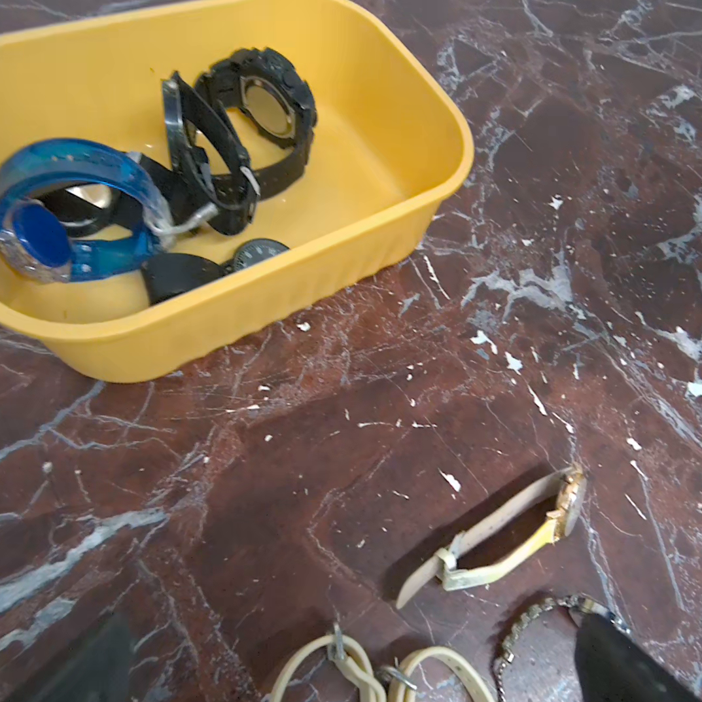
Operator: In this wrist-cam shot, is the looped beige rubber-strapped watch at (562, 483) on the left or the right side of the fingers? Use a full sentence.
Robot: To center on the looped beige rubber-strapped watch at (562, 483), the arm must translate right.
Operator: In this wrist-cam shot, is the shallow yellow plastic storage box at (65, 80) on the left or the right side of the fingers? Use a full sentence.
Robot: To center on the shallow yellow plastic storage box at (65, 80), the arm must translate left.
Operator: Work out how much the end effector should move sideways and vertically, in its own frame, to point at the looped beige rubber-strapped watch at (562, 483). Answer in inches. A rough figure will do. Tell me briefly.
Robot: Shift 4 inches to the right and 2 inches down.
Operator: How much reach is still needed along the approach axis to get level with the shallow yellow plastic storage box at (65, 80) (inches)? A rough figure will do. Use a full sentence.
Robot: The along-axis distance from the fingertips to the shallow yellow plastic storage box at (65, 80) works out to 8 inches.
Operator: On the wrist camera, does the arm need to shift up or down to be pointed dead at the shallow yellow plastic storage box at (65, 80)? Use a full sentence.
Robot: In the camera picture, the jaws need to travel toward the shallow yellow plastic storage box at (65, 80) by going up.
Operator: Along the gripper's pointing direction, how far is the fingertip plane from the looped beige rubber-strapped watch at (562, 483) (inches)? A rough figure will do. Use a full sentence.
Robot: Moving straight along its axis, the tool tip reaches the level of the looped beige rubber-strapped watch at (562, 483) after 5 inches.
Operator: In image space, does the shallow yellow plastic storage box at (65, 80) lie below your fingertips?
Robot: No.
